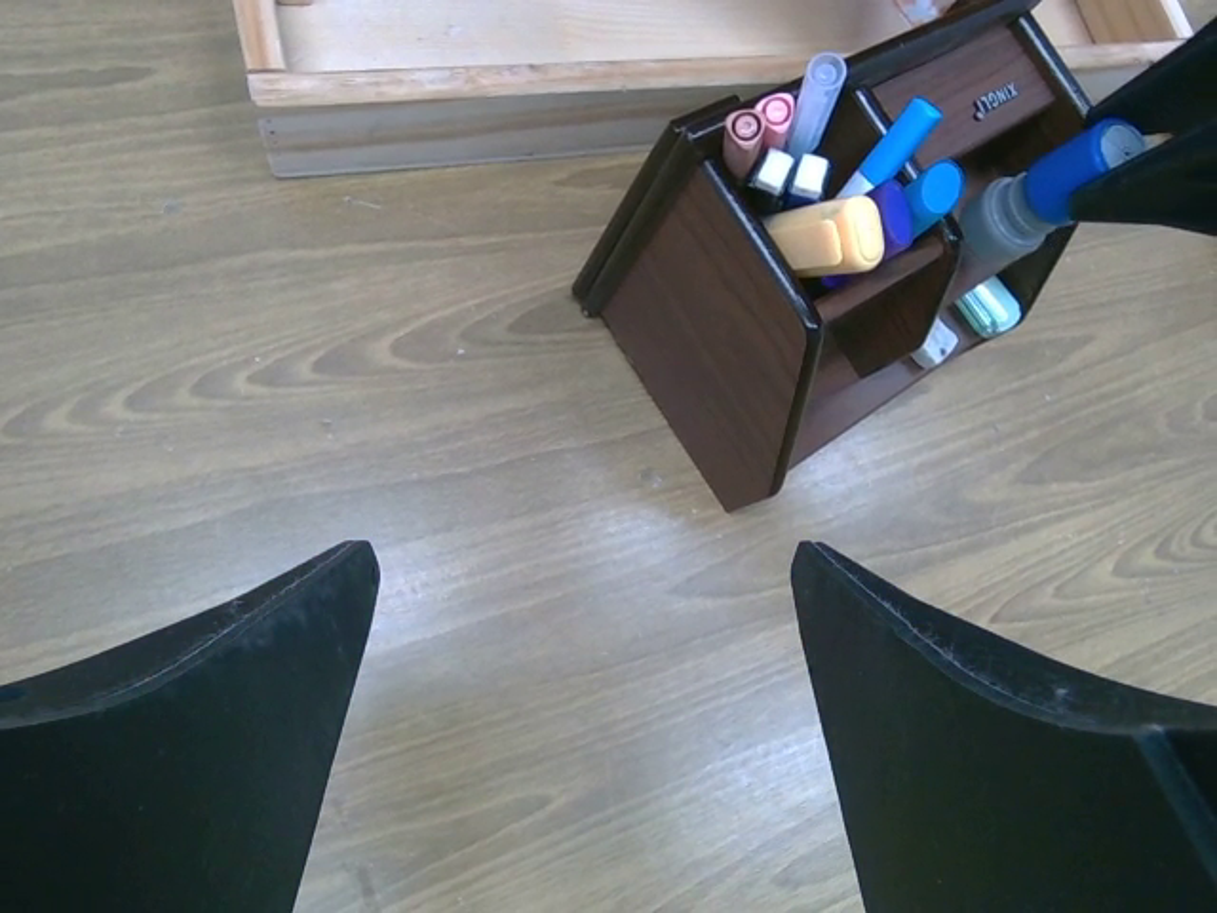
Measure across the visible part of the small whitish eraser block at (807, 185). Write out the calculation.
True size ≈ 1.6 cm
Edges: (803, 204), (815, 155)
Apparent size = √((815 - 803)² + (204 - 155)²) = 50 px
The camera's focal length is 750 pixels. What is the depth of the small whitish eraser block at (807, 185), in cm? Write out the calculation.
Depth = focal length · true size / apparent size = 750 · 1.6 / 50 = 24.0 cm
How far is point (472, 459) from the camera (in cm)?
34.6
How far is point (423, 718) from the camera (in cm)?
31.3
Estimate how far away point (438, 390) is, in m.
0.351
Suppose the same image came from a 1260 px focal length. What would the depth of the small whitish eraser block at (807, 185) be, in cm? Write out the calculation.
Depth = focal length · true size / apparent size = 1260 · 1.6 / 50 = 40.3 cm
